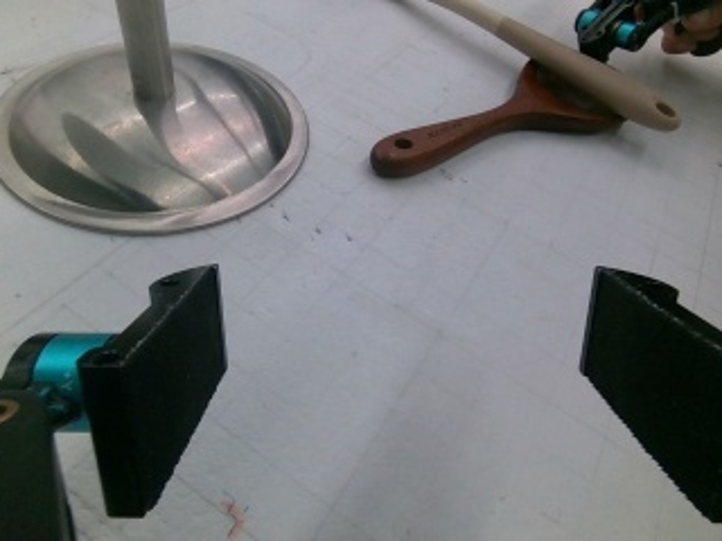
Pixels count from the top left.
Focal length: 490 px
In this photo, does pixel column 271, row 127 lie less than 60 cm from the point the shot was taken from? yes
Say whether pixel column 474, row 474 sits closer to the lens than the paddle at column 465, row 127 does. yes
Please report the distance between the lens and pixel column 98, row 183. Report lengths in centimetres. 21.1 cm
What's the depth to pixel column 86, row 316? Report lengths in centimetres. 17.5 cm
